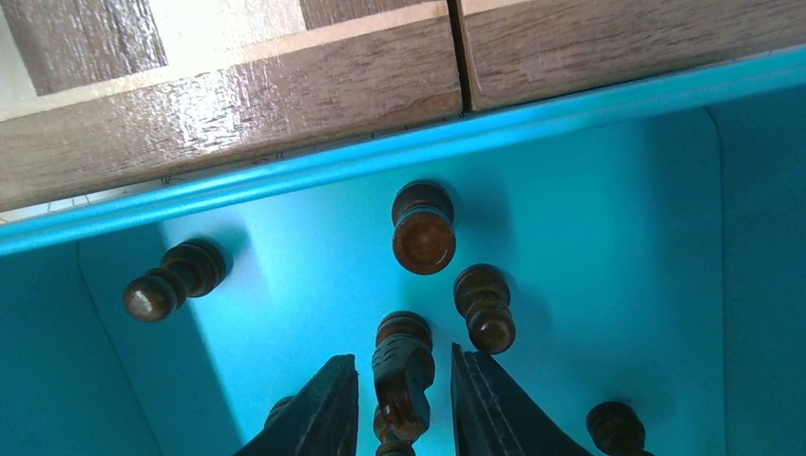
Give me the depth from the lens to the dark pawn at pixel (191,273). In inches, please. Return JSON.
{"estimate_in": 4.2}
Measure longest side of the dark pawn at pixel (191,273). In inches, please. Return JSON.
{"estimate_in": 1.1}
